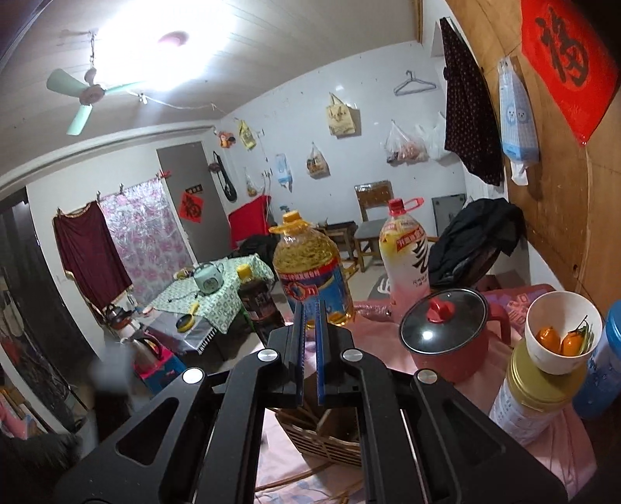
(1) Could you check if the oil jug at pixel 311,279 is closer to the camera than 0.8 meters?
a. No b. Yes
Solution: b. Yes
(2) How far away does the dark bottle at pixel 258,299 sit from the point where this was shot?
a. 0.34 meters b. 0.53 meters
Solution: b. 0.53 meters
(3) So is the drink bottle at pixel 406,256 further from the camera than 0.3 meters, would you say?
a. Yes b. No
Solution: a. Yes
(4) Tell me the distance from the camera to the surface at 372,389.
a. 0.06 meters b. 0.03 meters
Solution: a. 0.06 meters
(5) Given 1 meter, is the surface at 313,130 nearer the camera than that?
a. No b. Yes
Solution: a. No
(6) Distance of the holder at pixel 330,442 from the lens?
a. 0.15 meters b. 0.24 meters
Solution: b. 0.24 meters
(7) What's the range from the camera to the surface at 158,165?
a. 2.27 meters b. 1.15 meters
Solution: a. 2.27 meters
(8) Taking the surface at 432,187 as the reference, how far behind it is the surface at 342,183 in depth?
a. 1.53 meters b. 0.96 meters c. 0.60 meters d. 0.38 meters
Solution: d. 0.38 meters
